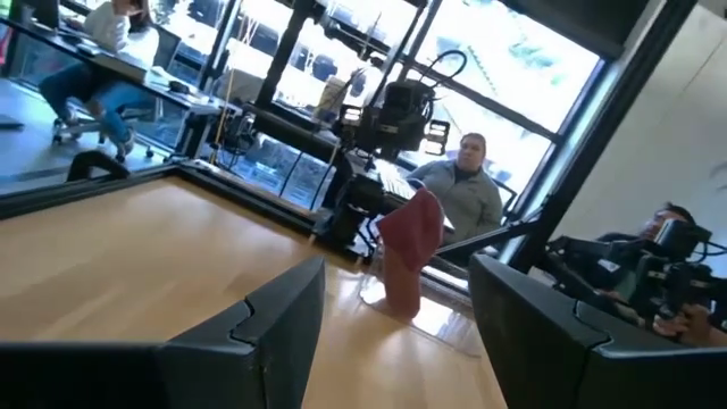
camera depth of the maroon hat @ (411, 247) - 0.589 m
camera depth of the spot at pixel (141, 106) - 2.659 m
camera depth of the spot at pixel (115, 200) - 0.558 m
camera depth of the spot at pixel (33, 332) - 0.305 m
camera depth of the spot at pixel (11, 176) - 2.000 m
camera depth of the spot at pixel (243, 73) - 2.570 m
